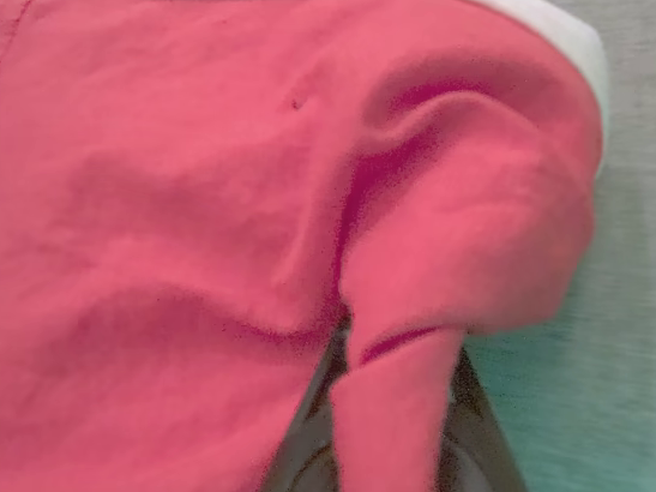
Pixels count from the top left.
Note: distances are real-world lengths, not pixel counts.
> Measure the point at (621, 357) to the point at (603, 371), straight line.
5 millimeters
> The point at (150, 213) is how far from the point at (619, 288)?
99 millimeters
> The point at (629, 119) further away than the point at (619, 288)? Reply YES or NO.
YES
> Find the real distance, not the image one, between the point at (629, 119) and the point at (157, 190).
114 millimeters
